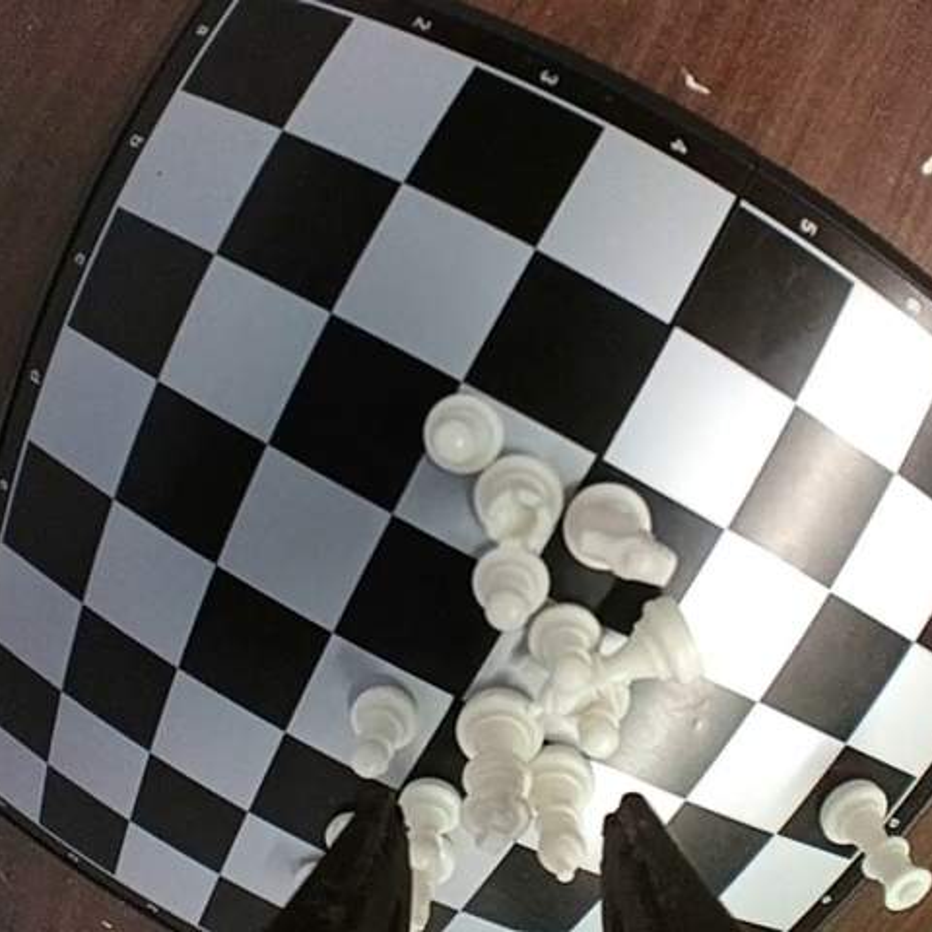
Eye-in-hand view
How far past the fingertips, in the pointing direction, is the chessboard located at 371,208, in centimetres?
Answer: 7.7 cm in the pointing direction.
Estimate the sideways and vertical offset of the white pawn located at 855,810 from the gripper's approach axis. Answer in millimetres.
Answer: The sideways and vertical offset from the gripper's axis to the white pawn located at 855,810 is 91 mm right and 47 mm down.
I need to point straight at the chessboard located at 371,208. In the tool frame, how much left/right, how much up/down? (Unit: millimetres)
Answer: The in-plane displacement from the gripper axis to the chessboard located at 371,208 amounts to 29 mm left and 87 mm up.
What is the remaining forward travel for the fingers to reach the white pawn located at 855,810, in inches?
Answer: The white pawn located at 855,810: 1.1 in.
